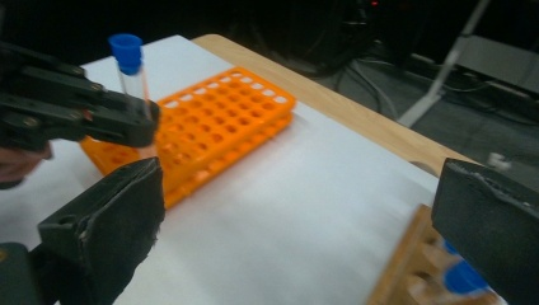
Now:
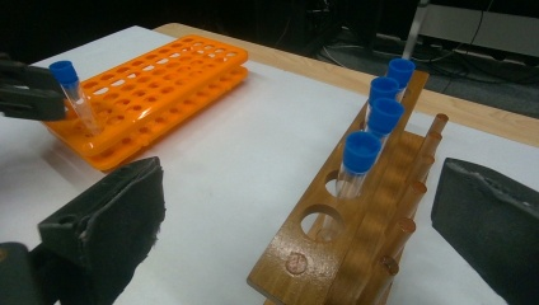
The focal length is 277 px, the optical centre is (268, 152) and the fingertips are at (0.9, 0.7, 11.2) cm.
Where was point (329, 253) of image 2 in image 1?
out of view
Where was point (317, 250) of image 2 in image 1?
out of view
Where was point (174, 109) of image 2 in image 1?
[221, 158]
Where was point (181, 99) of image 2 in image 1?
[228, 149]
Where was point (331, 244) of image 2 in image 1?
out of view
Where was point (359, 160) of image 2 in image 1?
out of view
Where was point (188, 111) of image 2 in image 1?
[232, 158]
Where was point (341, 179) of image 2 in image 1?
out of view
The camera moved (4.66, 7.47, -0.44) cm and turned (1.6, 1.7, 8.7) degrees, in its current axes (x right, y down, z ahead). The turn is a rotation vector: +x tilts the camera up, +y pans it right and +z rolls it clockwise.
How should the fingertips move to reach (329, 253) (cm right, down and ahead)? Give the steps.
Match in image 1: out of view, so can't triangulate
Estimated depth ≈ 13.2 cm
Right of the camera = (x − centre x) × depth ÷ focal length = (329 − 268) × 13.2 ÷ 277 = 2.9 cm
Down from the camera = (y − centre y) × depth ÷ focal length = (253 − 152) × 13.2 ÷ 277 = 4.8 cm
Offset = (right, down, depth) − fingertips = (2.9, 4.8, 13.2) − (0.9, 0.7, 11.2) = (2.0, 4.1, 2.0) cm
Is that point where the fingertips would close? no
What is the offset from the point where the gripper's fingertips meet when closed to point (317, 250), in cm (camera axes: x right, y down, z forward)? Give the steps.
Match in image 1: out of view, so can't triangulate
Estimated depth ≈ 13.3 cm
Right of the camera = (x − centre x) × depth ÷ focal length = (317 − 268) × 13.3 ÷ 277 = 2.4 cm
Down from the camera = (y − centre y) × depth ÷ focal length = (250 − 152) × 13.3 ÷ 277 = 4.7 cm
Offset = (right, down, depth) − fingertips = (2.4, 4.7, 13.3) − (0.9, 0.7, 11.2) = (1.5, 4.0, 2.1) cm
Is that point where the fingertips would close? no
